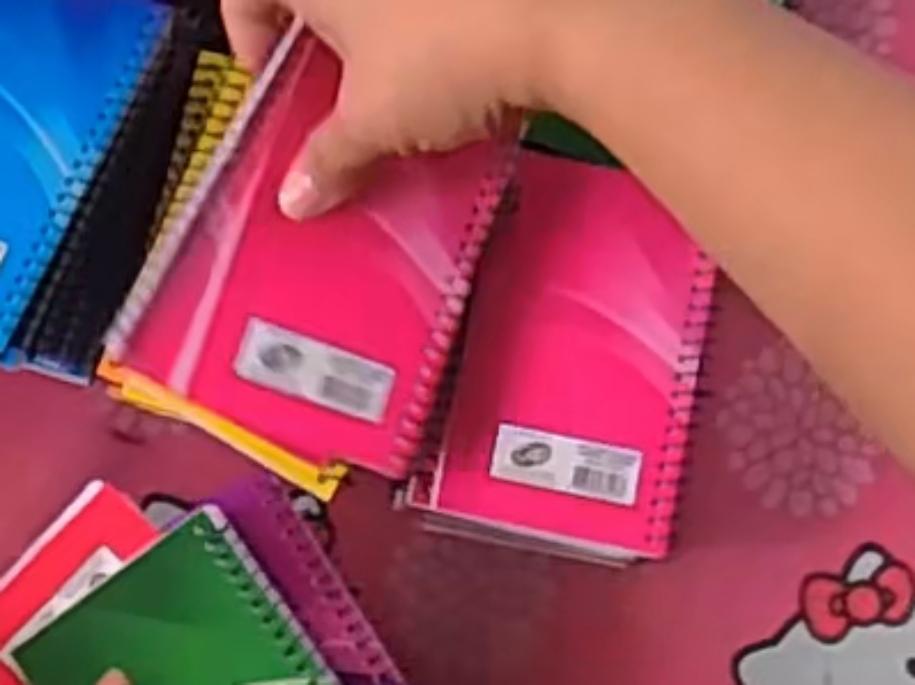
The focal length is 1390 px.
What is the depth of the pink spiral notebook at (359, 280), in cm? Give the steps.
Endpoints: (334, 55), (151, 408)
Physical size ≈ 13.3 cm
Size in pixels = √((334 − 151)² + (408 − 55)²) = 398 px
Depth = focal length × physical size ÷ size in pixels = 1390 × 13.3 ÷ 398 = 46.4 cm
